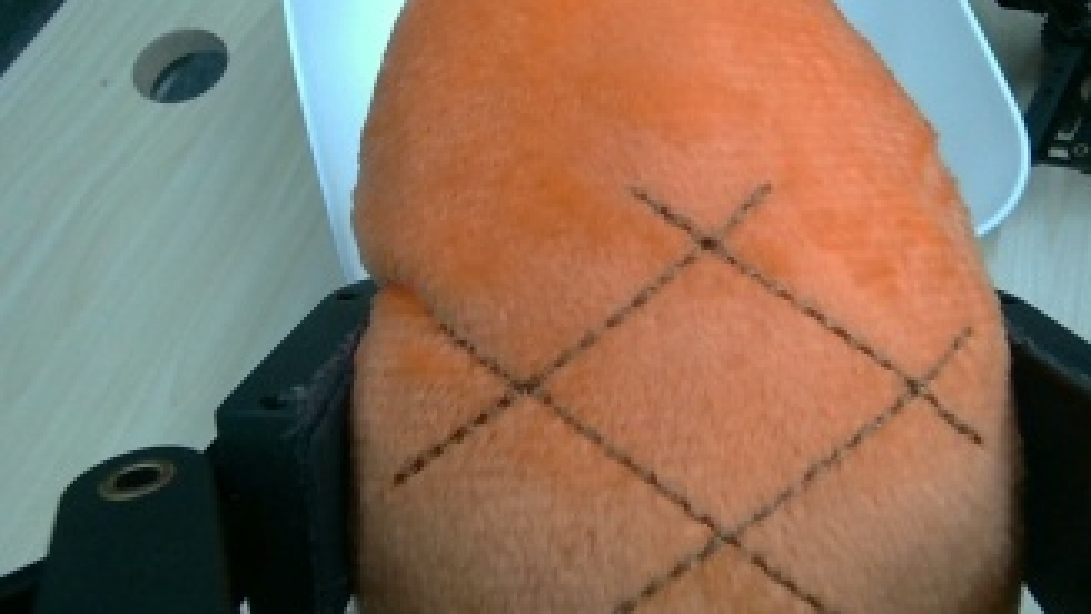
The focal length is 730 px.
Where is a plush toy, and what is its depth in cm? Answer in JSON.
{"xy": [685, 448], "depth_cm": 6.2}
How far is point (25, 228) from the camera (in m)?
0.340
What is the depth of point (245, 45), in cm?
38.3
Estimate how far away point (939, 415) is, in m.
0.067
